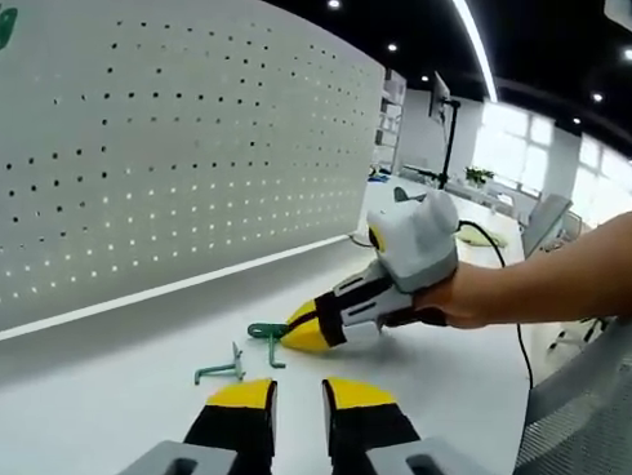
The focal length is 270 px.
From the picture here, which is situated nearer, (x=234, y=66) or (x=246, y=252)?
(x=234, y=66)

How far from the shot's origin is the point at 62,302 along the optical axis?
0.191 meters

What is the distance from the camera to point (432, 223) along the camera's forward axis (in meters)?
0.198

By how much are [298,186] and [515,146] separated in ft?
19.164

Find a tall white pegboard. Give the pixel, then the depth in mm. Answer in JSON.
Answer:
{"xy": [159, 155], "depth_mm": 238}

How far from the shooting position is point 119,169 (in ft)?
0.687

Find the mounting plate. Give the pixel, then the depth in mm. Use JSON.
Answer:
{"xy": [219, 369], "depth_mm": 209}

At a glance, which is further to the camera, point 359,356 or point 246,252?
point 246,252

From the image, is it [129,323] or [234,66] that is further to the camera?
[234,66]

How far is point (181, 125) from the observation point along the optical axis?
24.3 cm

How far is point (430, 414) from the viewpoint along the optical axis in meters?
0.194

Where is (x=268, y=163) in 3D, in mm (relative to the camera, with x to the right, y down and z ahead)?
(-62, -100, 352)

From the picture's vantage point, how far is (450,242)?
0.212 m

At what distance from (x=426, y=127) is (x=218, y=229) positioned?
5.684 metres

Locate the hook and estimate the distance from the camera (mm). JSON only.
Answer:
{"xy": [263, 334], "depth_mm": 261}

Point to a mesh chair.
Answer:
(597, 426)

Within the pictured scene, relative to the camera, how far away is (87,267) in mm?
209

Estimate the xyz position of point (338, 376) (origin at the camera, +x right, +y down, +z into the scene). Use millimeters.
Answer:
(23, 129, 232)

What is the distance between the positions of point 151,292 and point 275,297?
159 millimetres

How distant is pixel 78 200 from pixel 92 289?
10.1 cm

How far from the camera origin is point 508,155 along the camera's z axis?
14.187ft
